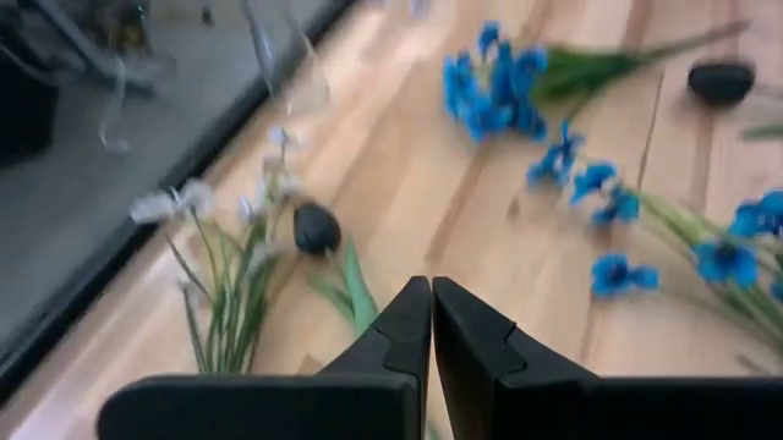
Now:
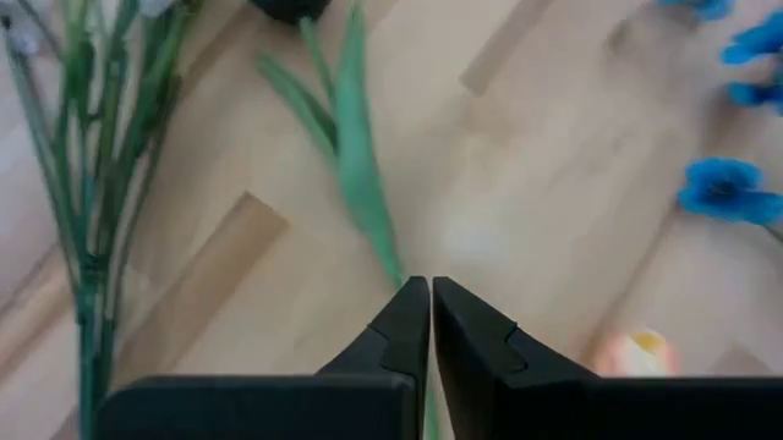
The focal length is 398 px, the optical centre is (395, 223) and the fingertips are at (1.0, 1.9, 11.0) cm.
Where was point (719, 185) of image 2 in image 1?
[613, 271]
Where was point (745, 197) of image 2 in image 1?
[630, 274]
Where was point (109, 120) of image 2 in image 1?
[232, 327]
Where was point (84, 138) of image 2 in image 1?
[221, 340]
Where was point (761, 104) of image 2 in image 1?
[613, 218]
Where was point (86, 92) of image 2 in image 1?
[222, 315]
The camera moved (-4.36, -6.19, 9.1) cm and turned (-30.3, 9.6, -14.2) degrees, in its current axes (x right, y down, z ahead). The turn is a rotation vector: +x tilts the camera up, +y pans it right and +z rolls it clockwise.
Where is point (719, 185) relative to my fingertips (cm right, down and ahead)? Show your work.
In image 1: (613, 271)
Lens distortion: small
With the camera's turn undone = (613, 271) rotated by (30.3, -9.6, 14.2) degrees = (548, 102)
Shift in x = 548 - 719 = -171 px
Pixels from centre = 548 - 395 = 153 px
Depth = (focal length * move right - pixels from centre * move ahead) / shift = (398 * (-4.36) - 153 * 9.1) / (-171) = (-1735.28 - 1392.3) / (-171) = -3127.58 / (-171) = 18.3 cm
Right of the camera: about 15.2 cm
Down from the camera: about -1.8 cm
Offset = (right, down, depth) - fingertips = (15.2, -1.8, 18.3) - (1.0, 1.9, 11.0) = (14.2, -3.7, 7.3) cm
Would closing now pinch that exact spot? no
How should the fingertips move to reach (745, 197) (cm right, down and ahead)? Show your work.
In image 1: (630, 274)
Lens distortion: small
With the camera's turn undone = (630, 274) rotated by (30.3, -9.6, 14.2) degrees = (561, 109)
Shift in x = 561 - 745 = -184 px
Pixels from centre = 561 - 395 = 166 px
Depth = (focal length * move right - pixels from centre * move ahead) / shift = (398 * (-4.36) - 166 * 9.1) / (-184) = (-1735.28 - 1510.6) / (-184) = -3245.88 / (-184) = 17.6 cm
Right of the camera: about 15.7 cm
Down from the camera: about -1.2 cm
Offset = (right, down, depth) - fingertips = (15.7, -1.2, 17.6) - (1.0, 1.9, 11.0) = (14.7, -3.1, 6.6) cm
Would closing now pinch that exact spot? no
